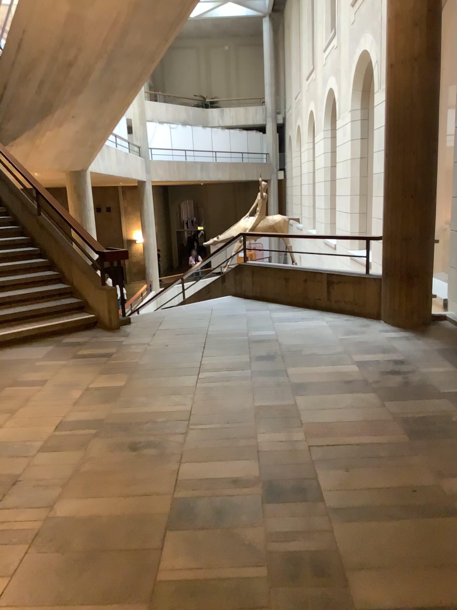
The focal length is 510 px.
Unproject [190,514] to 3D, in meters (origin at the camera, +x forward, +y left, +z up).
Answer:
(2.42, 0.18, -1.03)

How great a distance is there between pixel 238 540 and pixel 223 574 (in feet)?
0.68

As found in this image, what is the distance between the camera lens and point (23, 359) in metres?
4.92

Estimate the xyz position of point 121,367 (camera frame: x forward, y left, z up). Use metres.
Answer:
(4.66, 0.98, -0.63)

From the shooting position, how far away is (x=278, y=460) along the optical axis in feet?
9.49

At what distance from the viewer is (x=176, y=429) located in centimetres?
333

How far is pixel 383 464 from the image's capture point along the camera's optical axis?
2.78 meters

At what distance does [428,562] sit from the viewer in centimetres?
205

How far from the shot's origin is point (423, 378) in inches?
156

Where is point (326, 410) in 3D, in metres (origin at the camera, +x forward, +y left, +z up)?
(3.52, -0.69, -0.78)

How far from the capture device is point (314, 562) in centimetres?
207

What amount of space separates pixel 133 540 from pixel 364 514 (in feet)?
3.50

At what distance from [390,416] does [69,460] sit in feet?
6.73

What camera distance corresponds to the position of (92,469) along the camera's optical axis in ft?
9.41

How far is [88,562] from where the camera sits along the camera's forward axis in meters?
2.13

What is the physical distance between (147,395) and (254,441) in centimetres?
113
